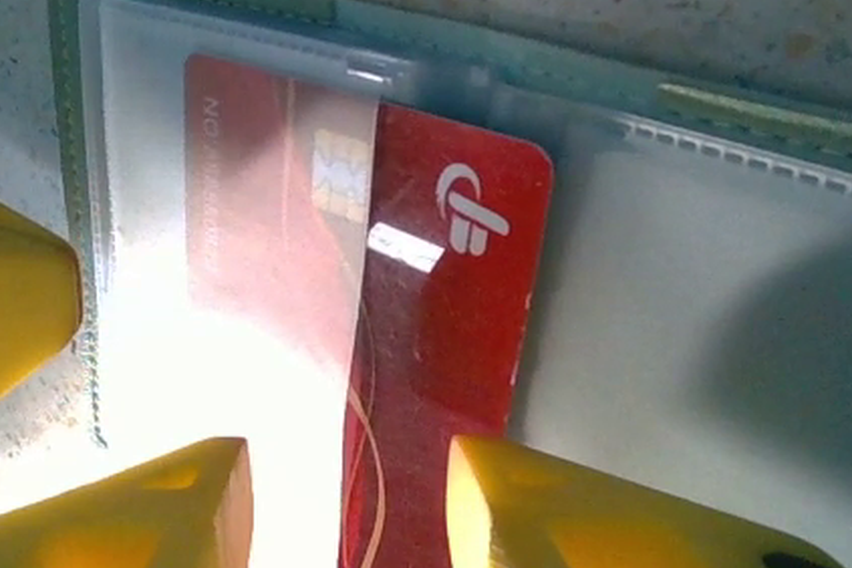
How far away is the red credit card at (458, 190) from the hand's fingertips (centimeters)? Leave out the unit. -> 3.6
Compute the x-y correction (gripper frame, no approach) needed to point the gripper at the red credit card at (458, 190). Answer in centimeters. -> right by 1.3 / up by 2.9
